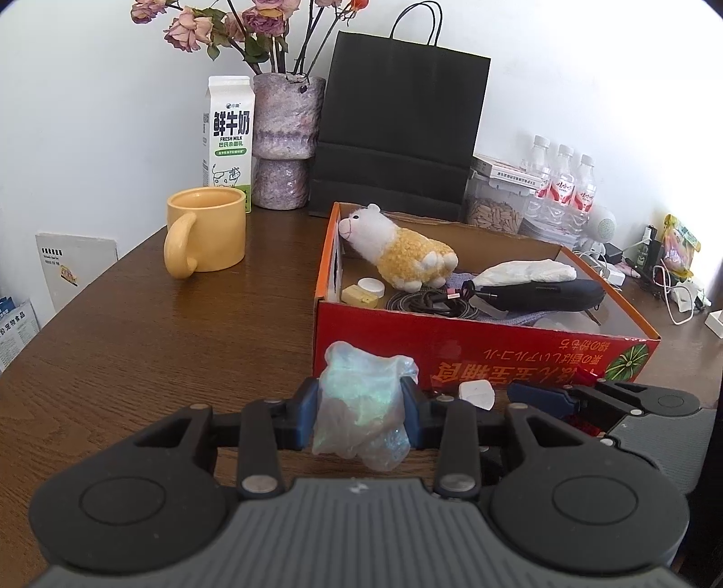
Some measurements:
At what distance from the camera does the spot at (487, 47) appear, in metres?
Close to 0.474 m.
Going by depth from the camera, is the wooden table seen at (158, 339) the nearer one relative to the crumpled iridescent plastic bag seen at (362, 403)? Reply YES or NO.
NO
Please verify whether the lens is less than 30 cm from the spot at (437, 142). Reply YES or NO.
NO
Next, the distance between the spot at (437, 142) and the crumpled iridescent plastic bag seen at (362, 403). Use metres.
Somewhere around 0.484 m.
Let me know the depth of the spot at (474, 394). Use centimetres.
The depth is 23.0 cm.
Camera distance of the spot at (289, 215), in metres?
0.546 m.
